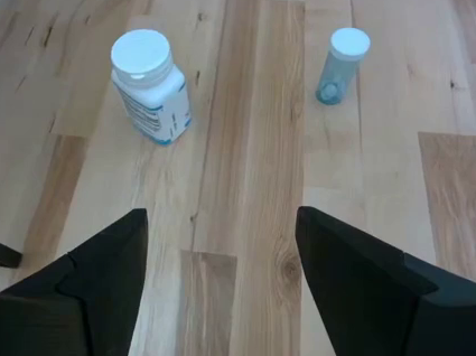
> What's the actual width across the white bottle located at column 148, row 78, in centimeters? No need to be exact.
That'd be about 5 cm.
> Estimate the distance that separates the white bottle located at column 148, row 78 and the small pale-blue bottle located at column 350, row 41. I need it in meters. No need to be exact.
Roughly 0.14 m in a straight line.
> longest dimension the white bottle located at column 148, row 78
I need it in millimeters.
It's about 87 mm long.
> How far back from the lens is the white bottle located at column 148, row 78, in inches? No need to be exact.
I'd say 9 in.
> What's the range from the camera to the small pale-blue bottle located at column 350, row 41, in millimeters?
I'd estimate 252 mm.
